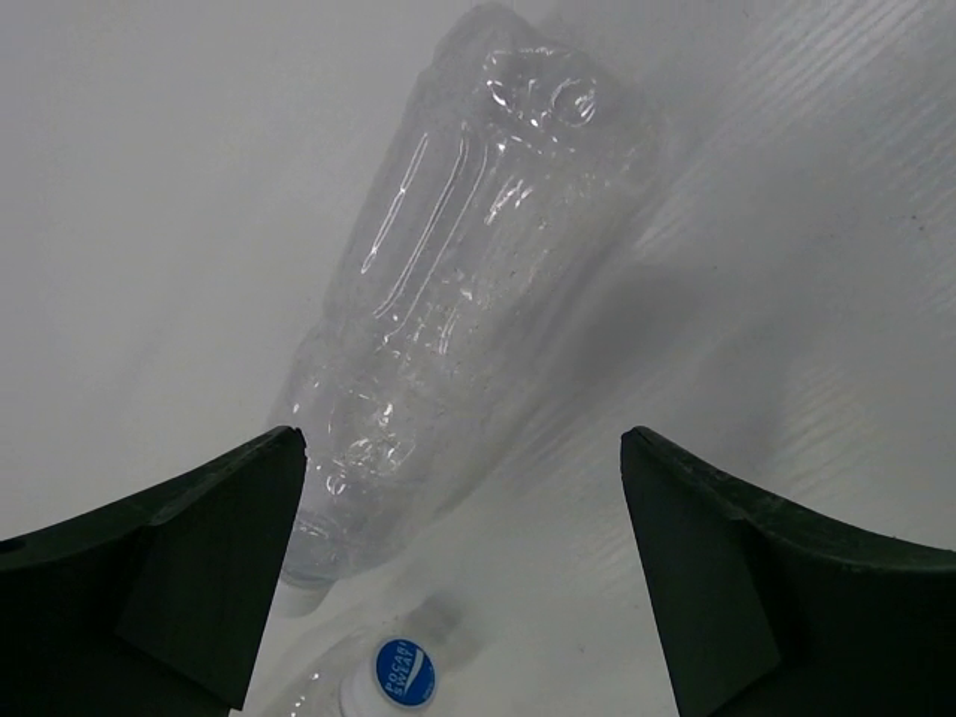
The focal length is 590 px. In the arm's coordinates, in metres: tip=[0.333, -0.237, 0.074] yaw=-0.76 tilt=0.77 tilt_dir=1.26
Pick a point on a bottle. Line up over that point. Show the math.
Bottle: pixel (516, 172)
Spot straight below the gripper: (531, 381)
Error right in the image ≈ -0.005 m
Error up in the image ≈ 0.069 m
Image right, in the arm's axes = (cos(yaw), sin(yaw)) = (cos(-0.76), sin(-0.76)) = (0.725, -0.689)
Image up, in the arm's axes = (-sin(yaw), cos(yaw)) = (0.689, 0.725)
Move = error right * image right + error up * image up = -0.005 * (0.725, -0.689) + 0.069 * (0.689, 0.725) = (0.044, 0.053) m
Target = tip + move = (0.333, -0.237) + (0.044, 0.053) = (0.377, -0.184) m
Distance to move = sqrt(0.044^2 + 0.053^2) = 0.069 m
Lined up before moving (within 0.02 m)? 0.069 >= 0.02, so no
